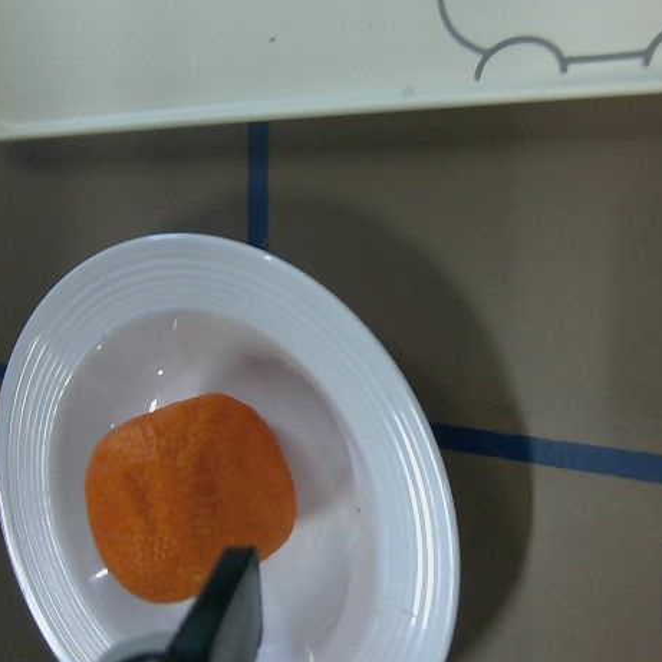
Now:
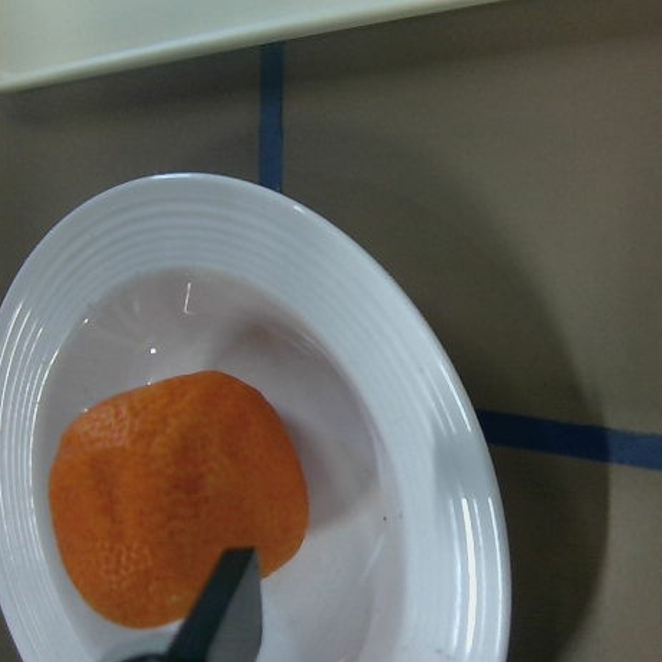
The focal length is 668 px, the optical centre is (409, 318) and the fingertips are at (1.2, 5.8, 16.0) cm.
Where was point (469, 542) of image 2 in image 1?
[428, 528]
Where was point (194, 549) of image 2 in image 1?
[212, 539]
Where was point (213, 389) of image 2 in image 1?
[220, 411]
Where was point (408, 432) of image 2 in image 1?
[380, 445]
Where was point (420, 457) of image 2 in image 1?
[389, 464]
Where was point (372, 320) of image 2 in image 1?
[348, 356]
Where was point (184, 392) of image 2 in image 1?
[197, 414]
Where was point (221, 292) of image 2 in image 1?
[220, 328]
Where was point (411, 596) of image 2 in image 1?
[382, 570]
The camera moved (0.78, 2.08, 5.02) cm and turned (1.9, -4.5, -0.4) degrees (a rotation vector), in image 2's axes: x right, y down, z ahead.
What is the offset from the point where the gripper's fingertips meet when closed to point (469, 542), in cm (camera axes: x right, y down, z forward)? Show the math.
Match in image 1: (428, 528)
Lens distortion: small
With the camera's turn undone = (428, 528) rotated by (-1.9, 4.5, 0.4) degrees = (480, 554)
Parallax in y = 554 − 542 = 12 px
Pixels from centre = 554 − 318 = 236 px
Depth = (focal length × move down − pixels from centre × move ahead) / parallax = (668 × 2.08 − 236 × 5.02) / 12 = (1389.44 − 1184.72) / 12 = 204.72 / 12 = 17.1 cm
Right of the camera = (x − centre x) × depth / focal length = (469 − 409) × 17.1 / 668 = 1.5 cm
Down from the camera = (y − centre y) × depth / focal length = (542 − 318) × 17.1 / 668 = 5.7 cm
Offset = (right, down, depth) − fingertips = (1.5, 5.7, 17.1) − (1.2, 5.8, 16.0) = (0.3, -0.1, 1.1) cm
Between the fingers? maybe
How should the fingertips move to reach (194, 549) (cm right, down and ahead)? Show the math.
Match in image 1: (212, 539)
Lens distortion: small
With the camera's turn undone = (212, 539) rotated by (-1.9, 4.5, 0.4) degrees = (264, 558)
Parallax in x = 264 − 194 = 70 px
Pixels from centre = 264 − 409 = -145 px
Depth = (focal length × move right − pixels from centre × move ahead) / parallax = (668 × 0.78 − (-145) × 5.02) / 70 = (521.04 − (-727.9)) / 70 = 1248.94 / 70 = 17.8 cm
Right of the camera = (x − centre x) × depth / focal length = (194 − 409) × 17.8 / 668 = -5.7 cm
Down from the camera = (y − centre y) × depth / focal length = (549 − 318) × 17.8 / 668 = 6.2 cm
Offset = (right, down, depth) − fingertips = (-5.7, 6.2, 17.8) − (1.2, 5.8, 16.0) = (-6.9, 0.4, 1.8) cm
Between the fingers? no
